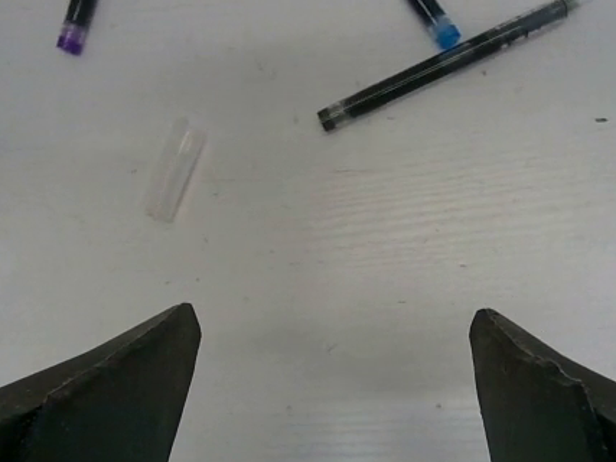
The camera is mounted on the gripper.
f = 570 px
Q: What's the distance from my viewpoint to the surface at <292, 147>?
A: ~24.8 cm
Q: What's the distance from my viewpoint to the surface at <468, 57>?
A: ~23.1 cm
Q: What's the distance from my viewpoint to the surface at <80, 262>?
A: ~26.3 cm
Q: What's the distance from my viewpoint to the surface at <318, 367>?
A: ~23.8 cm
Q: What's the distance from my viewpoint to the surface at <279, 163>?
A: ~24.8 cm
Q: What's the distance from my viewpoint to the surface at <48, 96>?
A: ~27.3 cm
